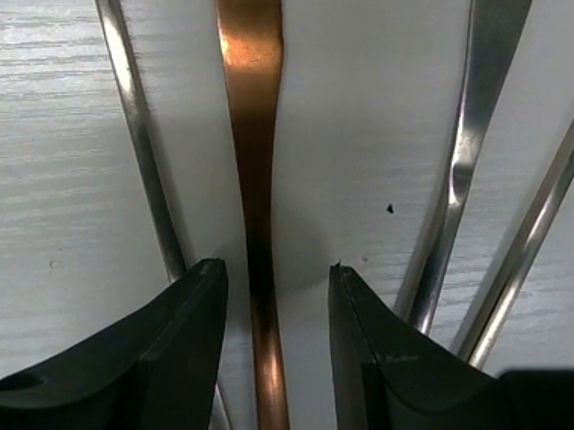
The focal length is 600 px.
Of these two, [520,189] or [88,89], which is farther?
[520,189]

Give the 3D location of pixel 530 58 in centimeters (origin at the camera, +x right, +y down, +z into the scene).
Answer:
(6.1, -3.9, 14.7)

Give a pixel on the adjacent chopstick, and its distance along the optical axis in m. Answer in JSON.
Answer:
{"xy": [115, 70], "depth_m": 0.135}

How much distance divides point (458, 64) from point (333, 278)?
2.42 inches

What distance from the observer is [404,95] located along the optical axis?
0.478ft

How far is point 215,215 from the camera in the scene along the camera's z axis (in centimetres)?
14.8

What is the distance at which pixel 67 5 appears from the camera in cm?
13.0

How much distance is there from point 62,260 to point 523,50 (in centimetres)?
12.5

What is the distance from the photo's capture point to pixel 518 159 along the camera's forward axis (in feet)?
0.506

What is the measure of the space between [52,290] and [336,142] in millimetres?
79

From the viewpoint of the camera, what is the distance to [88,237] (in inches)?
5.71

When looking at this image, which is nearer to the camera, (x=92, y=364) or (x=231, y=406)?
(x=92, y=364)

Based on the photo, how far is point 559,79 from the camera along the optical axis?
0.491ft

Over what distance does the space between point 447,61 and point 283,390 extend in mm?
96

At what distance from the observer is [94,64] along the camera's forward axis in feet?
0.441

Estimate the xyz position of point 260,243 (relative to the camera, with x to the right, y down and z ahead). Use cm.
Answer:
(-0.7, 0.7, 15.0)

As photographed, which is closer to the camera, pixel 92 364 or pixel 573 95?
pixel 92 364

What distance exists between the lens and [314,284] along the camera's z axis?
0.514ft

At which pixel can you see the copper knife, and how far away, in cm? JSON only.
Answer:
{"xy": [245, 39], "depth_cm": 13.6}
